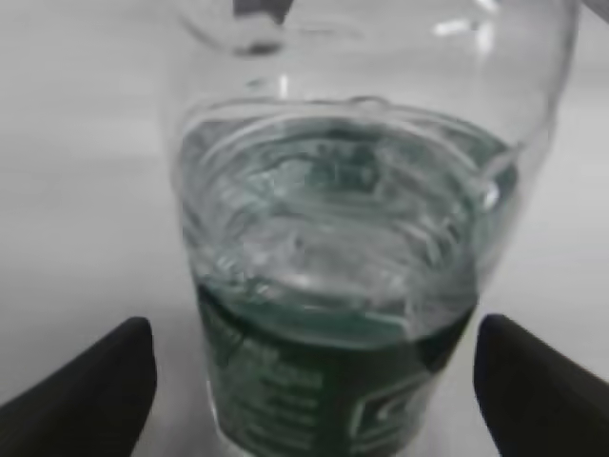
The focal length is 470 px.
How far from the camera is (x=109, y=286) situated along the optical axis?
0.176 m

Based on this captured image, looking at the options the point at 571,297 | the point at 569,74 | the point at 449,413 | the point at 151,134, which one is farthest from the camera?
the point at 569,74

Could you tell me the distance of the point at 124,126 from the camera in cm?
26.6

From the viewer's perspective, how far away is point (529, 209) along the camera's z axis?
0.733 feet

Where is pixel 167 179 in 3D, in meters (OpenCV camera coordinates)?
(-0.067, -0.016, 0.231)

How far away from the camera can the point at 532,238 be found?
208mm

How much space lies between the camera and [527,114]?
0.977 ft

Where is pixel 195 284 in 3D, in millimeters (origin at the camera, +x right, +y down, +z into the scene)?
(-42, 27, 179)

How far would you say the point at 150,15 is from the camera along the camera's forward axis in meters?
0.399

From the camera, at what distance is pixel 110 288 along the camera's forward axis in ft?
0.575

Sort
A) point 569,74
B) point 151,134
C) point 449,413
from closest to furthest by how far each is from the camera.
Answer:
point 449,413 < point 151,134 < point 569,74

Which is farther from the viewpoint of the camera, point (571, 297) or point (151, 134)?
point (151, 134)

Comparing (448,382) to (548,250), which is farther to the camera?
(548,250)

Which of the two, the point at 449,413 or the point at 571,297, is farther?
the point at 571,297

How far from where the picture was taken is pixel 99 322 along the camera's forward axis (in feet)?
0.537

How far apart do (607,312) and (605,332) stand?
0.010 m

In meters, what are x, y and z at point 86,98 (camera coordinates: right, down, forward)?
(-0.132, -0.069, 0.286)

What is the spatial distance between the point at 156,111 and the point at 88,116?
37mm

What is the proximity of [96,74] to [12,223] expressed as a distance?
0.487 ft

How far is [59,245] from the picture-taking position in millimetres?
191

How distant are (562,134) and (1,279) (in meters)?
0.292

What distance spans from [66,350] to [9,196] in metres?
0.094

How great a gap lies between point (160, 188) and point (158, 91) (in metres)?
0.102
